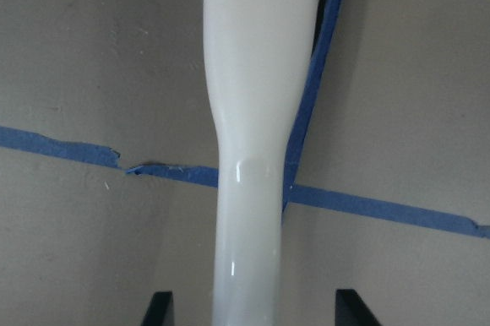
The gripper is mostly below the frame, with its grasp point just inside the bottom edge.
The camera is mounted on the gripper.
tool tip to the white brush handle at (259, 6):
0.116 metres
